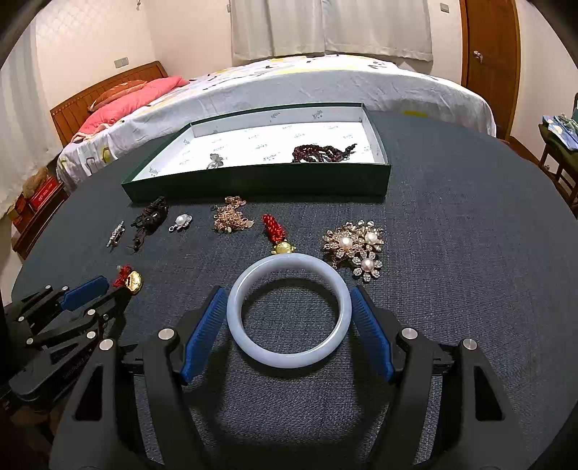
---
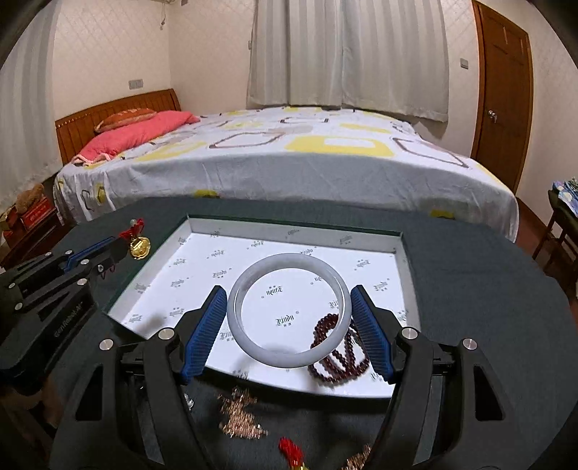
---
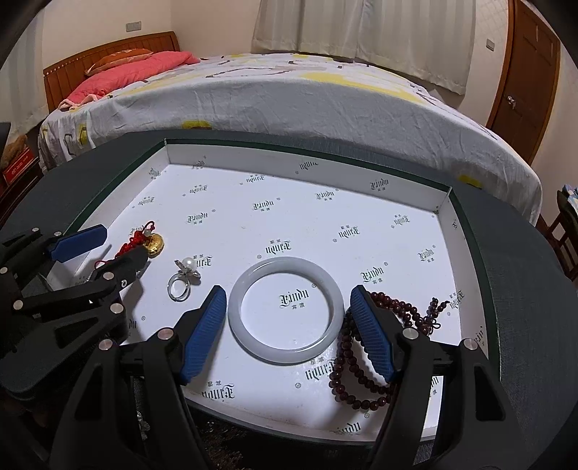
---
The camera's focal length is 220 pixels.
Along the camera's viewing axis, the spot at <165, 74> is 77 cm out.
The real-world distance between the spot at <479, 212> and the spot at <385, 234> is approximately 21 cm.
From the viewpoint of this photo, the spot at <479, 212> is 24 cm away.
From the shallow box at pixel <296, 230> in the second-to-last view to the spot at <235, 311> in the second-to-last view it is 20 cm.
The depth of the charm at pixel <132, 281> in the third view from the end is 16 cm.
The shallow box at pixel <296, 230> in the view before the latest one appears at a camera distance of 31 cm.
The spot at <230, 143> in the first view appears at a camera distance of 33 cm.
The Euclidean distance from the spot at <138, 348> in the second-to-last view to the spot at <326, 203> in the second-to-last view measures 43 cm.
